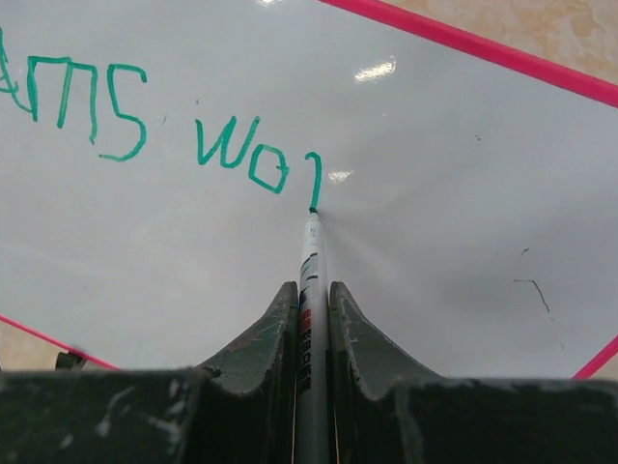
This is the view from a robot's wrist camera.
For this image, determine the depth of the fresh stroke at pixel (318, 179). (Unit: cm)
Approx. 17.9 centimetres.
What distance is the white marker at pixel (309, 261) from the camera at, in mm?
Approx. 151 millimetres.
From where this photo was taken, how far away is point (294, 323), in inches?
Approx. 3.9 inches.
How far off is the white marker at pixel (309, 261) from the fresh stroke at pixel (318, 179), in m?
Approx. 0.043 metres.
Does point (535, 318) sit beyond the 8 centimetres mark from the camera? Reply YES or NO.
YES.
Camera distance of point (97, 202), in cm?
Approx. 23.5 centimetres.
